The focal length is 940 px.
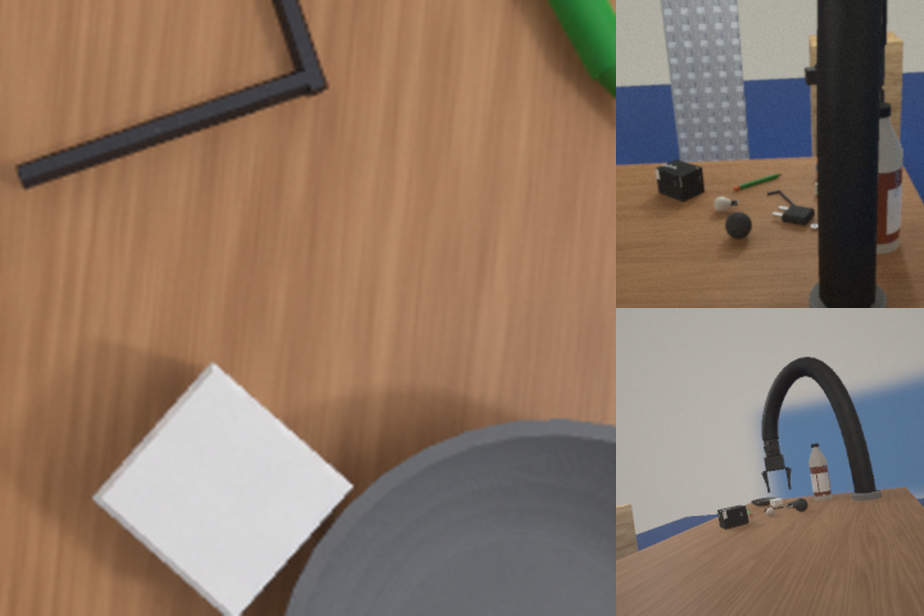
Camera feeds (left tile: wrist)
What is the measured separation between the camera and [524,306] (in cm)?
20.5

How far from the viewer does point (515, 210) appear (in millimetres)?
207

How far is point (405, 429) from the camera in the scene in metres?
0.198

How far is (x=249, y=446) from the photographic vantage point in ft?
0.562

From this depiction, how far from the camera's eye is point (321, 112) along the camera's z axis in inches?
8.01

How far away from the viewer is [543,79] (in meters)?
0.211

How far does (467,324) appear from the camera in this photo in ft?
0.665
